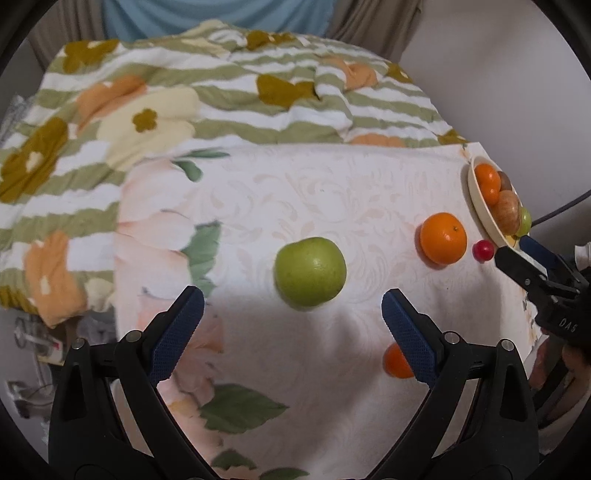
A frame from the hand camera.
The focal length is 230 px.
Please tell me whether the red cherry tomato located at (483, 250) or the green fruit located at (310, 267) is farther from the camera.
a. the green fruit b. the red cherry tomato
b. the red cherry tomato

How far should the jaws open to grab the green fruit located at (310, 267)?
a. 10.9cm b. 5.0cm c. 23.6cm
b. 5.0cm

